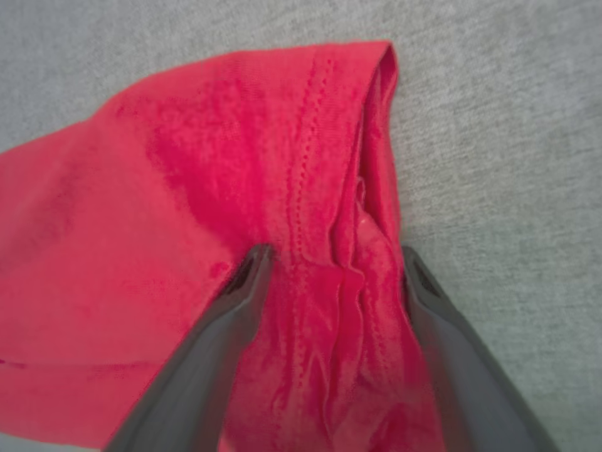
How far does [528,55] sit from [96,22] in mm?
150

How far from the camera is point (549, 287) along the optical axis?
2.96 inches

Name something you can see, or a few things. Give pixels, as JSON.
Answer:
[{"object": "bunched red hem", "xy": [352, 294]}]

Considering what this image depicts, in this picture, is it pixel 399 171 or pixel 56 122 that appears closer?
pixel 399 171

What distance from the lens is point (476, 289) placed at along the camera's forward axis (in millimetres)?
82

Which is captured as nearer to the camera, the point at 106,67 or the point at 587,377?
the point at 587,377

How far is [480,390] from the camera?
0.193ft

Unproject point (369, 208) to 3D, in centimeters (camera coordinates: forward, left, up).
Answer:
(9.0, -2.0, 0.5)

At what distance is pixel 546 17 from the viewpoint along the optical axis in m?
0.067

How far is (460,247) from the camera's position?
8.2 centimetres

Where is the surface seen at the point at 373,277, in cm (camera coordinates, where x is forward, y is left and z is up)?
(8.9, -2.1, -1.5)

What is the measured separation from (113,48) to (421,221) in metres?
0.129

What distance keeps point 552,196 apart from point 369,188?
46 millimetres

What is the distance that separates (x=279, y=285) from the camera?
103mm

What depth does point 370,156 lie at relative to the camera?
0.087m

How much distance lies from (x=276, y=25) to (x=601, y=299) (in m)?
0.117

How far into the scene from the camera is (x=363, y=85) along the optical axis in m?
0.083
